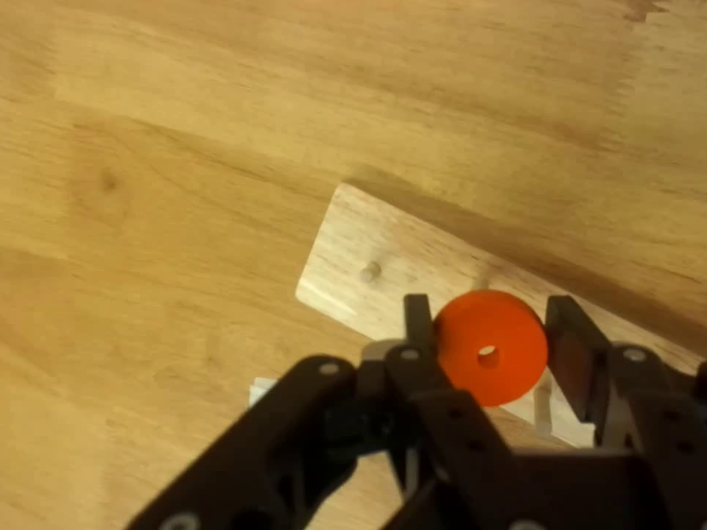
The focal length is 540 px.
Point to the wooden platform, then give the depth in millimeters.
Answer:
(395, 235), 215 millimeters

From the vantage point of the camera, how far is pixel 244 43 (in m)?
0.23

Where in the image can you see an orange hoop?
(490, 317)

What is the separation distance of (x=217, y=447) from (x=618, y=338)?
165 mm

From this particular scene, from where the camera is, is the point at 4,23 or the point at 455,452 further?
the point at 4,23

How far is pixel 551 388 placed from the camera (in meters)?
0.21

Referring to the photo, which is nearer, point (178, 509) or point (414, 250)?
point (178, 509)

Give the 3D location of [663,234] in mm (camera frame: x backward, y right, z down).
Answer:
(-192, 114, -11)

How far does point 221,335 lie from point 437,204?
12.0 cm

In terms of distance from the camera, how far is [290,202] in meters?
0.23

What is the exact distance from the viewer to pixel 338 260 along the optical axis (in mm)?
225

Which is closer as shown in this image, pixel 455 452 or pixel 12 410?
pixel 455 452

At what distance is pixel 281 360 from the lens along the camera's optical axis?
252mm

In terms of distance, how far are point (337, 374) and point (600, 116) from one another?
0.14 metres

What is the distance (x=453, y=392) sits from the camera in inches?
4.01

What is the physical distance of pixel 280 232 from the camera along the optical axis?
239 mm

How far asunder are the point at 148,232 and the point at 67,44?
0.298 ft

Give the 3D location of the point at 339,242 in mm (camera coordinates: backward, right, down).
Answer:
(-223, -5, -9)

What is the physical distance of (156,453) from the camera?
0.937 feet
